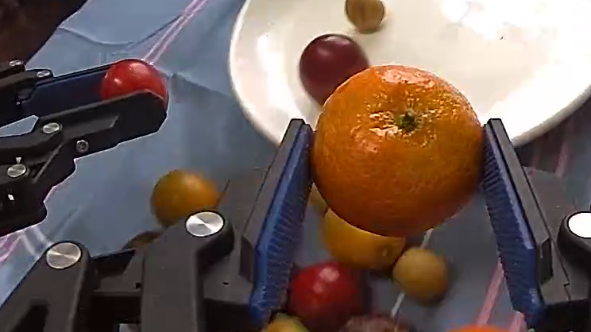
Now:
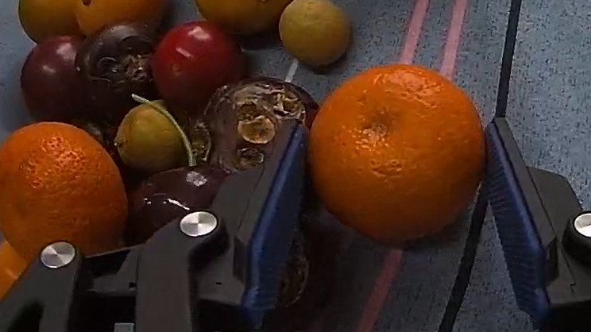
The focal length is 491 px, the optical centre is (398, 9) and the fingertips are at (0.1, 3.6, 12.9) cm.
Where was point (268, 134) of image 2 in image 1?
out of view
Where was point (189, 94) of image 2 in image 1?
[321, 317]
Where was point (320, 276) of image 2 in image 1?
out of view
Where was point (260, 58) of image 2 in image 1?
[376, 288]
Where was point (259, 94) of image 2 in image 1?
[379, 330]
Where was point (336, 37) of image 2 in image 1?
[438, 282]
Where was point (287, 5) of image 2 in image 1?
[400, 256]
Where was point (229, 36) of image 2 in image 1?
[353, 272]
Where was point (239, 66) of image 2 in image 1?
[361, 298]
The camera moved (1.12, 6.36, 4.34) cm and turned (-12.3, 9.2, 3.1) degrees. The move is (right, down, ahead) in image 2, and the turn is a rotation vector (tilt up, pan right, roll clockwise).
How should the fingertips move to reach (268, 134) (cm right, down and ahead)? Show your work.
In image 1: out of view, so can't triangulate
Depth: about 12.9 cm
Right of the camera: about -3.6 cm
Down from the camera: about 3.5 cm
Offset = (right, down, depth) - fingertips = (-3.6, 3.5, 12.9) - (0.1, 3.6, 12.9) = (-3.7, -0.1, 0.0) cm
Between the fingers? maybe
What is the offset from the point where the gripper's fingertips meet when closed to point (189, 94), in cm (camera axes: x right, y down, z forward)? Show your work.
In image 1: (321, 317)
Lens distortion: too large to triangulate
Depth: about 14.0 cm
Right of the camera: about -6.4 cm
Down from the camera: about 2.6 cm
Offset = (right, down, depth) - fingertips = (-6.4, 2.6, 14.0) - (0.1, 3.6, 12.9) = (-6.5, -1.0, 1.1) cm
Between the fingers? no
